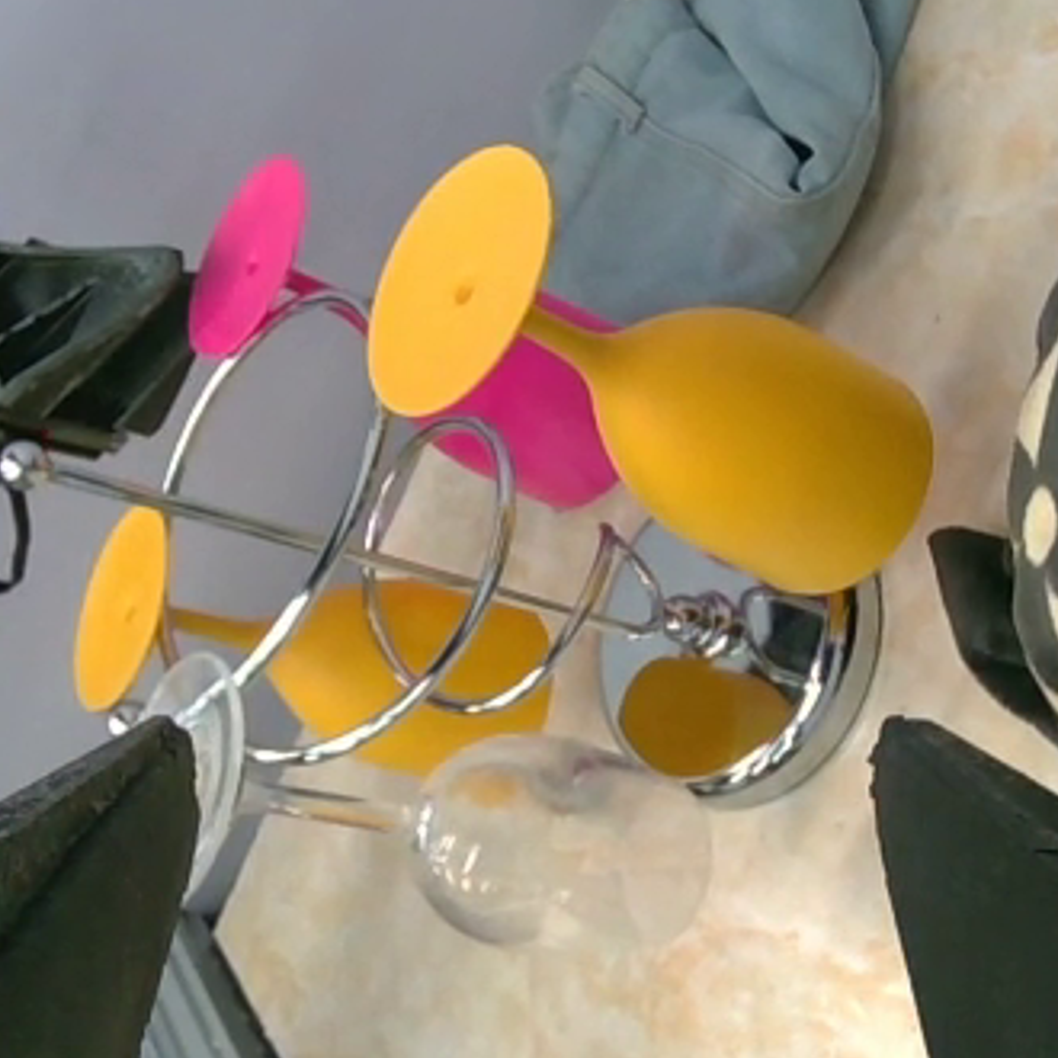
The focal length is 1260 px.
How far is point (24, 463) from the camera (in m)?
0.355
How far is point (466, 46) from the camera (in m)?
0.772
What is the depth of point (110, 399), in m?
0.477
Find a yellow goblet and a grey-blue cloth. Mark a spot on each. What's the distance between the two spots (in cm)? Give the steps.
Yellow goblet: at (761, 444), depth ≈ 36.8 cm
Grey-blue cloth: at (713, 139), depth ≈ 56.9 cm
Gap across the image ≈ 15.9 cm
Depth gap = 56.9 - 36.8 = 20.1 cm
Distance = √(gap across the image² + depth gap²) = √(15.9² + 20.1²) = 25.6 cm
